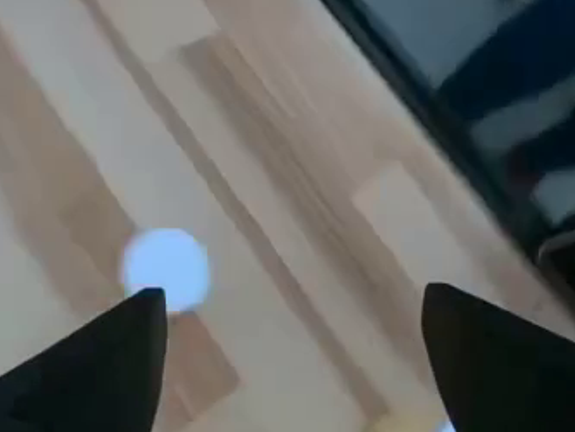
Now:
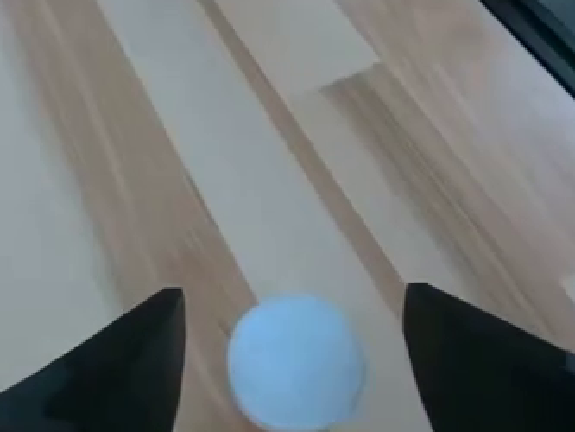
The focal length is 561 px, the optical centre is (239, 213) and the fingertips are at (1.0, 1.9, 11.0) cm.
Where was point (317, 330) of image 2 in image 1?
[189, 255]
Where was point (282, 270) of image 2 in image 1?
[155, 205]
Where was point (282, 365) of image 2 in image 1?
[160, 275]
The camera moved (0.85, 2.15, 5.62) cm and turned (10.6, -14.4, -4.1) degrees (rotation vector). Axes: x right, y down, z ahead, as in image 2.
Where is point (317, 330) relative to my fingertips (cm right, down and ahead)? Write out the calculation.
Same point in image 1: (189, 255)
Lens distortion: small
Without the rotation = (189, 255) rotated by (-10.6, 14.4, 4.1) degrees = (325, 365)
Shift in y = 365 − 330 = 35 px
Pixels from centre = 365 − 213 = 152 px
Depth = (focal length × move down − pixels from centre × move ahead) / shift = (561 × 2.15 − 152 × 5.62) / 35 = (1206.15 − 854.24) / 35 = 351.91 / 35 = 10.1 cm
Right of the camera = (x − centre x) × depth / focal length = (317 − 239) × 10.1 / 561 = 1.4 cm
Down from the camera = (y − centre y) × depth / focal length = (330 − 213) × 10.1 / 561 = 2.1 cm
From the fingertips = (right, down, depth) − fingertips = (1.4, 2.1, 10.1) − (1.0, 1.9, 11.0) = (0.4, 0.2, -0.9) cm
Between the fingers? yes
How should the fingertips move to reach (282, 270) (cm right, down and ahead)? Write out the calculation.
Same point in image 1: (155, 205)
Lens distortion: small
Without the rotation = (155, 205) rotated by (-10.6, 14.4, 4.1) degrees = (294, 309)
Shift in y = 309 − 270 = 39 px
Pixels from centre = 309 − 213 = 96 px
Depth = (focal length × move down − pixels from centre × move ahead) / shift = (561 × 2.15 − 96 × 5.62) / 39 = (1206.15 − 539.52) / 39 = 666.63 / 39 = 17.1 cm
Right of the camera = (x − centre x) × depth / focal length = (282 − 239) × 17.1 / 561 = 1.3 cm
Down from the camera = (y − centre y) × depth / focal length = (270 − 213) × 17.1 / 561 = 1.7 cm
From the fingertips = (right, down, depth) − fingertips = (1.3, 1.7, 17.1) − (1.0, 1.9, 11.0) = (0.3, -0.2, 6.1) cm
Between the fingers? no
